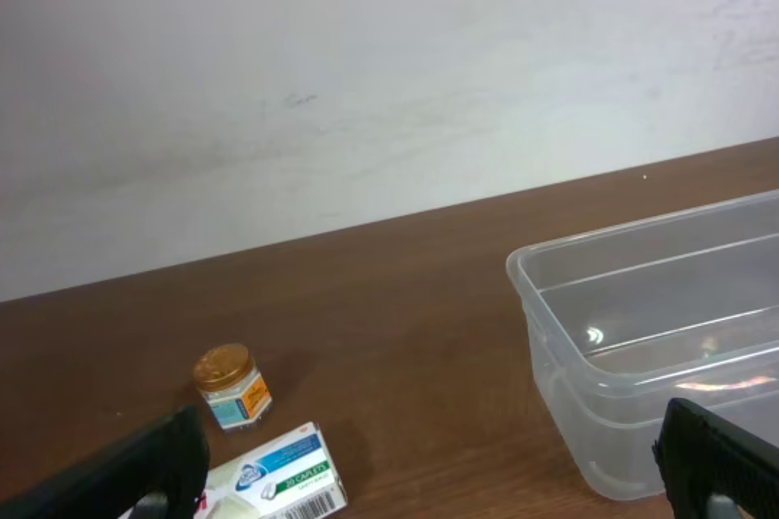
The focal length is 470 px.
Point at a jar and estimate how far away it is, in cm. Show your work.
Pixel: (225, 374)
Edge pixels: (213, 349), (250, 424)
Size in pixels = √((250 − 213)² + (424 − 349)²) = 84 px
Actual size ≈ 5.9 cm
Depth = focal length × actual size ÷ size in pixels = 470 × 5.9 ÷ 84 = 33.0 cm
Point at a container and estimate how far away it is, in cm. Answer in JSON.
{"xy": [719, 304], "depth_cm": 34.8}
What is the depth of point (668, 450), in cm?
9.2
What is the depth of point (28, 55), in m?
0.468
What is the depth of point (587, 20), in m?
0.558
